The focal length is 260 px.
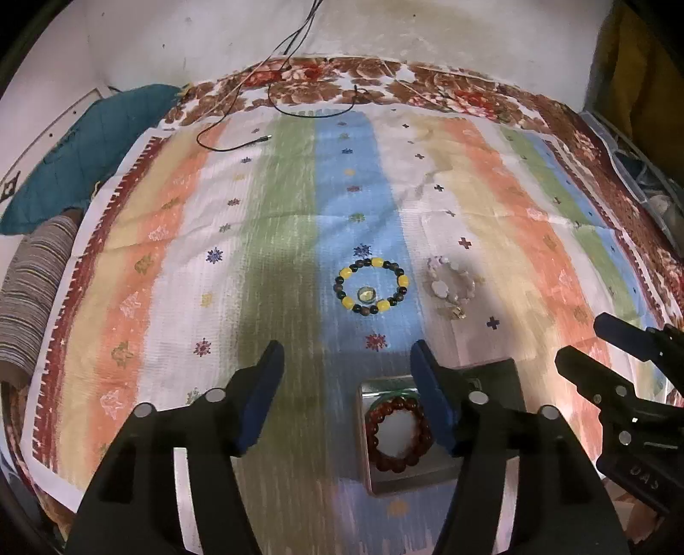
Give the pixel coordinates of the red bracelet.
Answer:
[398,436]

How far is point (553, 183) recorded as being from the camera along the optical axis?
45.9 cm

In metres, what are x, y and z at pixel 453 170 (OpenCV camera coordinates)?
(0.193, -0.202, 0.418)

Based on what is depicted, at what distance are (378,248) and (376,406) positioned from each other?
0.614 ft

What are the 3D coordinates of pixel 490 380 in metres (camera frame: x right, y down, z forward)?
(0.118, 0.081, 0.182)

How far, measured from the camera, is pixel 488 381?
0.597ft

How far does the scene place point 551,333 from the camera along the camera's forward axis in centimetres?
26.3

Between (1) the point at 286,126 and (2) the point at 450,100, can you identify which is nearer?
(1) the point at 286,126

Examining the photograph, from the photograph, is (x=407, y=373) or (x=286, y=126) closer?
(x=407, y=373)

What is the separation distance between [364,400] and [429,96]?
791mm

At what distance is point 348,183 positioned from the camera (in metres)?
0.388

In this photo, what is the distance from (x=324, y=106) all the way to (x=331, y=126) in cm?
13.4

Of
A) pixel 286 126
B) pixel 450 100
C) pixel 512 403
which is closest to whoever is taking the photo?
pixel 512 403

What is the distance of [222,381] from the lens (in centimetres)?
22.5

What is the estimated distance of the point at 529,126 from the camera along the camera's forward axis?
59.9 centimetres

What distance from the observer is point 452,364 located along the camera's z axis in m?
0.251

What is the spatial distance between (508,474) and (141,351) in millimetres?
423

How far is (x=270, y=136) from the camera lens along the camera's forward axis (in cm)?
46.3

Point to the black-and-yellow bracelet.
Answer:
(371, 285)
